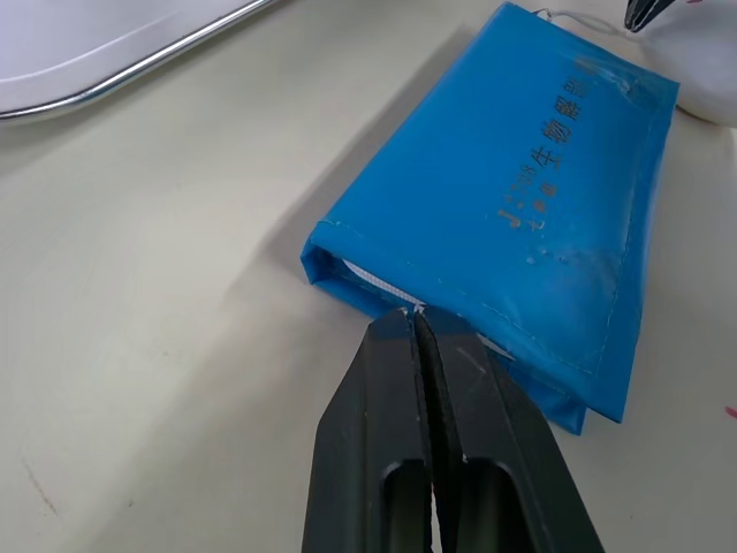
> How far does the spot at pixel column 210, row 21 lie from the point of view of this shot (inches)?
6.6 in
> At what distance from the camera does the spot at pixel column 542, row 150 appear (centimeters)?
13.5 cm
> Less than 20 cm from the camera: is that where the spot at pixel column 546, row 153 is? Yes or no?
yes
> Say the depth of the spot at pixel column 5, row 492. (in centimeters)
8.5 cm
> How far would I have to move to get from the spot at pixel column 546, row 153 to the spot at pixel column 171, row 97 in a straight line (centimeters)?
12.0 cm
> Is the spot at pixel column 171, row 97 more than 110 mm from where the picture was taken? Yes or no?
yes
